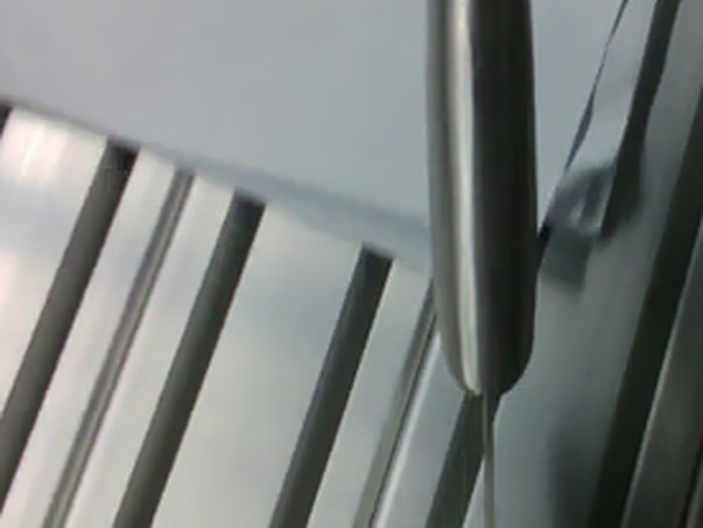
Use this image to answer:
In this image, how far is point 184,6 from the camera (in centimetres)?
33.7

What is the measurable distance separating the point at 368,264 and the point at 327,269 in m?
0.011

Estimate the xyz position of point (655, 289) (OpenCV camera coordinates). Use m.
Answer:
(0.082, 0.007, 0.304)

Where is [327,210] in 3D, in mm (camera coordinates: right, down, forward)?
(-7, -15, 320)

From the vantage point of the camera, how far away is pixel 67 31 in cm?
34.0

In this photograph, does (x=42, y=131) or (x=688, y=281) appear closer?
(x=688, y=281)

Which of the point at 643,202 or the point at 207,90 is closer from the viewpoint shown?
the point at 643,202

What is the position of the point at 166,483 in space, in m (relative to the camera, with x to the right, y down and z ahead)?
(-0.048, 0.058, 0.318)

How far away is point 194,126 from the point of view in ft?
1.081

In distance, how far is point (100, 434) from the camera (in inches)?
12.76

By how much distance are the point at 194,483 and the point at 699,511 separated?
0.437 feet

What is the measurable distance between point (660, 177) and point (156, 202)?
14.2 centimetres

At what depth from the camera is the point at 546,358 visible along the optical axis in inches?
12.04

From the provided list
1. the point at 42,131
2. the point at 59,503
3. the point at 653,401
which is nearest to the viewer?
the point at 653,401

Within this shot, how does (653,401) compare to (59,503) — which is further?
(59,503)

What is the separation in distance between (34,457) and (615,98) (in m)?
0.185

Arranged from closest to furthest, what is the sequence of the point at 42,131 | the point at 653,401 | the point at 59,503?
the point at 653,401 < the point at 59,503 < the point at 42,131

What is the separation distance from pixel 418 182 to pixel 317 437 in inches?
2.90

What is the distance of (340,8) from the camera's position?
0.329 metres

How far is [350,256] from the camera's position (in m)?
0.322

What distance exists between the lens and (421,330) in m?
0.314

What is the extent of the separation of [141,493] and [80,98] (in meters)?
0.111

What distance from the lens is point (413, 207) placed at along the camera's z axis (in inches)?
12.26
